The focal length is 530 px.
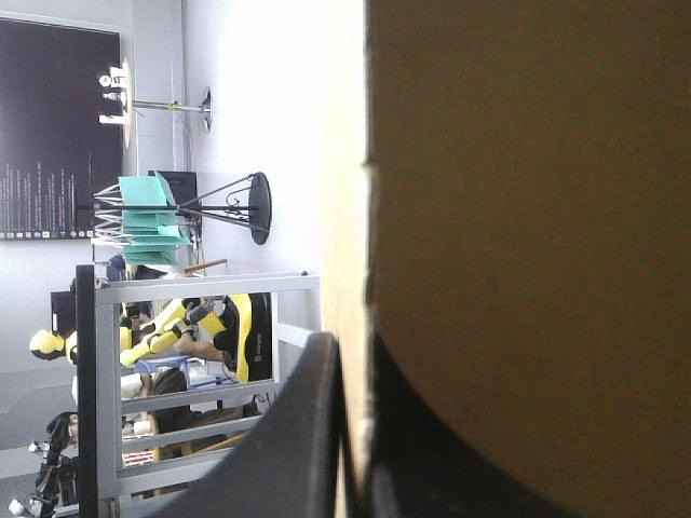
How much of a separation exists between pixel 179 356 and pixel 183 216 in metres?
0.974

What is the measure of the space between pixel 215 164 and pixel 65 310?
173.8 cm

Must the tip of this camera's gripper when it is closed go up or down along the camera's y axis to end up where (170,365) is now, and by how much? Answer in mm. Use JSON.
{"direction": "down", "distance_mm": 871}

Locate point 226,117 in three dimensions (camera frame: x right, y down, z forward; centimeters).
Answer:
(-98.9, -99.5, 459.8)

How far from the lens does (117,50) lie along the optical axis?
5.215 metres

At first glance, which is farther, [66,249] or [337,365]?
[66,249]

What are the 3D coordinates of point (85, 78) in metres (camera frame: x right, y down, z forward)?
(-2.372, -1.437, 5.008)

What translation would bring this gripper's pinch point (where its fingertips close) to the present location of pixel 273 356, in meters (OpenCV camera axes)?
(-0.421, 0.740, 3.194)

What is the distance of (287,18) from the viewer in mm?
3469

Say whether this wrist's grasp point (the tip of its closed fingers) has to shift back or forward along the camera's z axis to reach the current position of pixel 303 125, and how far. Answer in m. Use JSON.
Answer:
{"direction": "forward", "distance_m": 3.125}

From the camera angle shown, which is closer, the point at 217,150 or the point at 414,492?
the point at 414,492

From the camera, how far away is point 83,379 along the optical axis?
57.98 inches

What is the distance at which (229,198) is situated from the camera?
14.248ft

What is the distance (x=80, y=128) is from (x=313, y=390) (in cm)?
544.2

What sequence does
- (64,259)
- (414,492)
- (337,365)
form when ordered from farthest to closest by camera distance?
(64,259) → (337,365) → (414,492)

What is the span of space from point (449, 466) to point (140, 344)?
3.638 meters

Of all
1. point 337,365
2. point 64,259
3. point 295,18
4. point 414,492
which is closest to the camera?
point 414,492

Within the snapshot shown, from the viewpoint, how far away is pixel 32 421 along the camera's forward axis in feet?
14.358

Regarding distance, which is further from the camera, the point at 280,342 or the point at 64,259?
the point at 64,259

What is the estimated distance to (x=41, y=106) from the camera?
15.581ft

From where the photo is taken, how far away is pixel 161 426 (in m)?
3.284

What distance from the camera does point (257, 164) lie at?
3.905 meters

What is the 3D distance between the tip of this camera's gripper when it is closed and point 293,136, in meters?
3.342

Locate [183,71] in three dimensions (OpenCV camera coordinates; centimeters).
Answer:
(-163.9, -166.9, 556.1)

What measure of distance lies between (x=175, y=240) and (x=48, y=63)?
2.659 m

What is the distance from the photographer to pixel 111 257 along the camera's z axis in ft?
12.864

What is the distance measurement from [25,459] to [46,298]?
126.2cm
